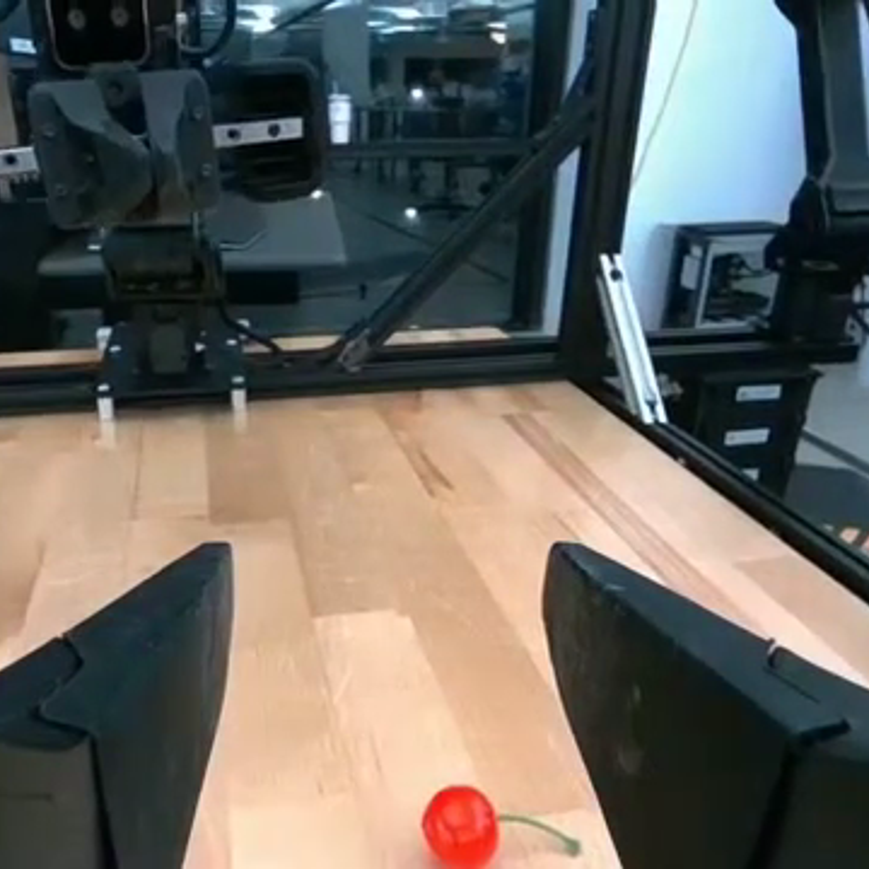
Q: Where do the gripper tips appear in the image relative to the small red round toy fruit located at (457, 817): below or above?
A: above
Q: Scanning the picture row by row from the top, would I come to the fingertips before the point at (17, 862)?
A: yes
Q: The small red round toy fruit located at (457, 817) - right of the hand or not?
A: yes
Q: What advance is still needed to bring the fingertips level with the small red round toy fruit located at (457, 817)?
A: about 4.0 inches
